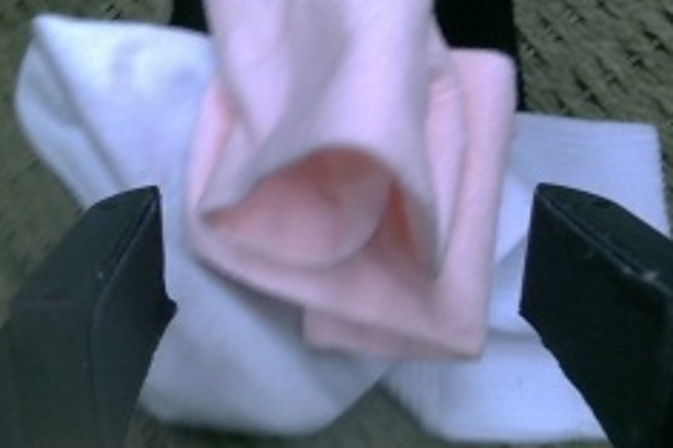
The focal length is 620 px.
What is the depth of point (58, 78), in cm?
18.9
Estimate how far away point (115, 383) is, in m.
0.08
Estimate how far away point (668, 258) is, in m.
0.07
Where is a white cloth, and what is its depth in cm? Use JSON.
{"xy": [115, 75], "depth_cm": 18.9}
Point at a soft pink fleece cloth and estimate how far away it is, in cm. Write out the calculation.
Location: (346, 249)
Endpoints: (202, 120), (506, 150)
Apparent size = √((506 − 202)² + (150 − 120)²) = 305 px
Physical size ≈ 8.5 cm
Distance from the camera = focal length × physical size ÷ apparent size = 620 × 8.5 ÷ 305 = 17.3 cm
